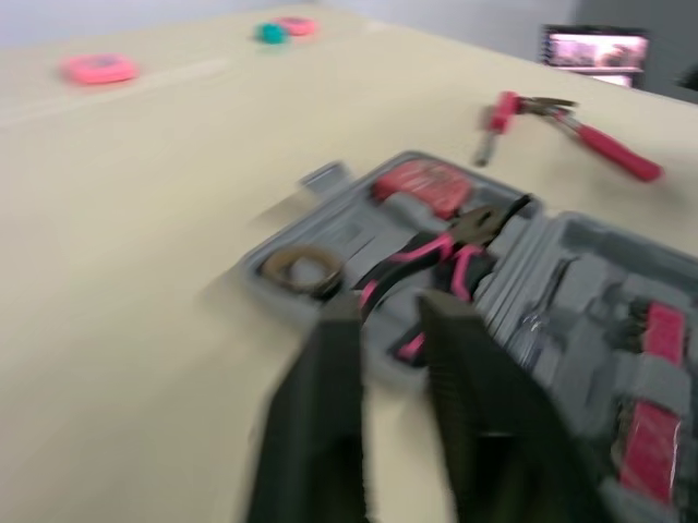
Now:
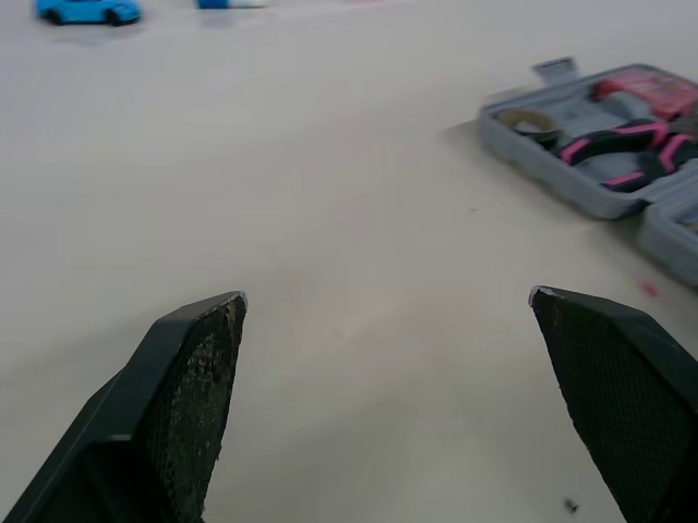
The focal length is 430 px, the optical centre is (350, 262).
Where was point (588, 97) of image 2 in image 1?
[369, 198]
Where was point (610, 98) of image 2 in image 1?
[389, 202]
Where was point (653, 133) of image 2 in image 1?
[439, 250]
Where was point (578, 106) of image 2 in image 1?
[360, 214]
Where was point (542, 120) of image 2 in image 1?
[321, 253]
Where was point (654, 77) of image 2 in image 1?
[426, 168]
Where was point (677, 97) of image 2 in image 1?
[452, 191]
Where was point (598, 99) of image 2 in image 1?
[378, 202]
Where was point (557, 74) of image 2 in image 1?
[328, 186]
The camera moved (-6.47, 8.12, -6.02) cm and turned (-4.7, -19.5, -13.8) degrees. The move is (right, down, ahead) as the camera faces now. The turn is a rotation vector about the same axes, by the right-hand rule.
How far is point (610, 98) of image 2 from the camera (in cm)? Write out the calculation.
Same point in image 1: (389, 202)
Lens distortion: small
Corrected for the turn = (389, 202) rotated by (4.7, 19.5, 13.8) degrees = (568, 189)
Shift in y = 189 − 98 = 91 px
Pixels from centre = 189 − 262 = -73 px
Depth = (focal length × move down − pixels from centre × move ahead) ÷ shift = (430 × 8.12 − (-73) × (-6.02)) ÷ 91 = (3491.6 − 439.46) ÷ 91 = 3052.14 ÷ 91 = 33.5 cm
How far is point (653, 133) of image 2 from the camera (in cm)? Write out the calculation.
Same point in image 1: (439, 250)
Lens distortion: small
Corrected for the turn = (439, 250) rotated by (4.7, 19.5, 13.8) degrees = (615, 255)
Shift in y = 255 − 133 = 122 px
Pixels from centre = 255 − 262 = -7 px
Depth = (focal length × move down − pixels from centre × move ahead) ÷ shift = (430 × 8.12 − (-7) × (-6.02)) ÷ 122 = (3491.6 − 42.14) ÷ 122 = 3449.46 ÷ 122 = 28.3 cm
